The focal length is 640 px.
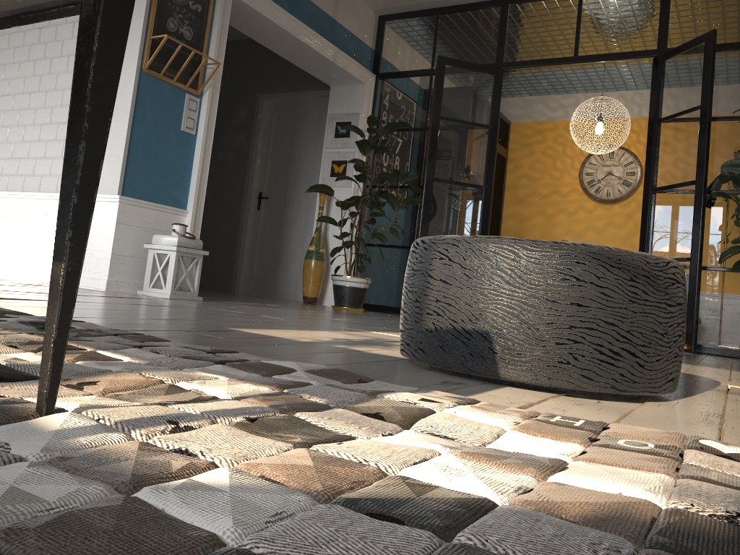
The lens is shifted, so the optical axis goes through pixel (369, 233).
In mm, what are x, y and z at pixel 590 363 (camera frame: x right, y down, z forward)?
(474, 278, 1376)

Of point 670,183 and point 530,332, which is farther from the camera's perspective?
point 670,183

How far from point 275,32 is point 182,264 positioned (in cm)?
232

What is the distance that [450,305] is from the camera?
58.9 inches

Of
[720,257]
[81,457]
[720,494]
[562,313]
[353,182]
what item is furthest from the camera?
[353,182]

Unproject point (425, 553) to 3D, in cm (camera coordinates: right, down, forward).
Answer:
(3, 20, 40)

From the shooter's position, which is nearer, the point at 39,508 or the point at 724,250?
the point at 39,508

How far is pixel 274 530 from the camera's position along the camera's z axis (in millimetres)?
412

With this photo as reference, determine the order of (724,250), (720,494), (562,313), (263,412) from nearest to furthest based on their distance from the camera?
1. (720,494)
2. (263,412)
3. (562,313)
4. (724,250)

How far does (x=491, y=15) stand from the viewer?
19.5 feet

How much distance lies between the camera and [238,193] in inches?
288

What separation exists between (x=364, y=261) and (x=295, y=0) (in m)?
2.47

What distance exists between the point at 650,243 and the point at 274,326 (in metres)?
3.52

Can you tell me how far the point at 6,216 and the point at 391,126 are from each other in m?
3.09

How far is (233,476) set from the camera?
0.50m

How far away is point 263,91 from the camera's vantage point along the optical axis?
289 inches

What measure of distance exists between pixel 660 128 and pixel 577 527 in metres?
5.11

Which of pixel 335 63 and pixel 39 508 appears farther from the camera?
pixel 335 63

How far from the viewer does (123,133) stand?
398cm

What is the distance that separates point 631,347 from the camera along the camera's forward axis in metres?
1.40

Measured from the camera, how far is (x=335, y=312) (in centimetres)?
483

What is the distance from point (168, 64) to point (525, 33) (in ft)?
10.6

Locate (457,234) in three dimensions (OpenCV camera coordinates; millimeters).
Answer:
(769, 6, 5599)
